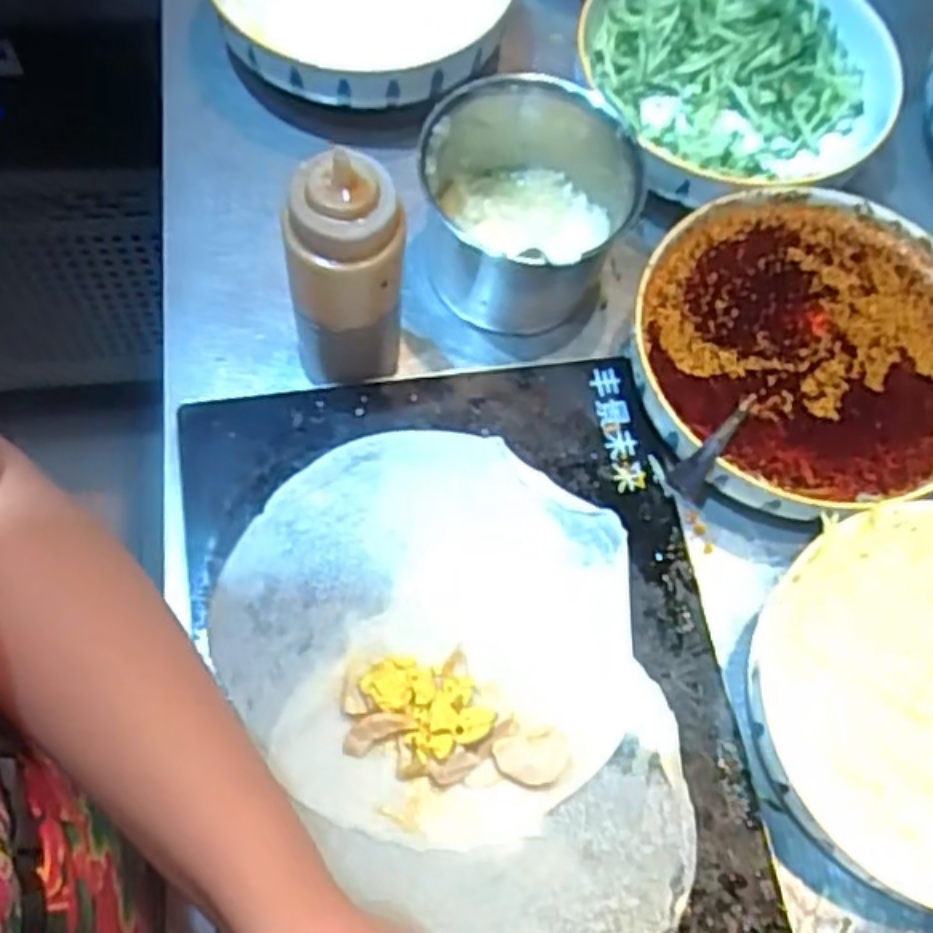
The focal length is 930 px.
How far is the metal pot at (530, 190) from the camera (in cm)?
62.1
